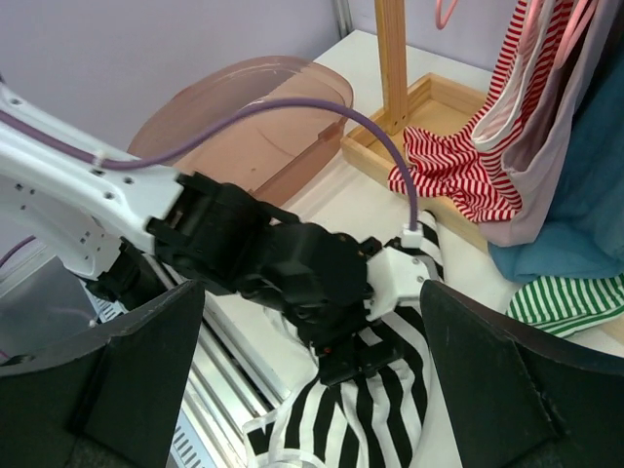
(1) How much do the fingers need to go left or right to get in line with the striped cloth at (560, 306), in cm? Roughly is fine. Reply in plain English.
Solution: My estimate is 29 centimetres to the right.
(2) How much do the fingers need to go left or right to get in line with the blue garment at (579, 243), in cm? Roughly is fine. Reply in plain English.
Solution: My estimate is 31 centimetres to the right.
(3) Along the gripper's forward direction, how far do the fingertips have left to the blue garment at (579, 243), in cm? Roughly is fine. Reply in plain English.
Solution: Approximately 20 centimetres.
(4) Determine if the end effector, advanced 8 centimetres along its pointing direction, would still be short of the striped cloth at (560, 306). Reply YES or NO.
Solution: YES.
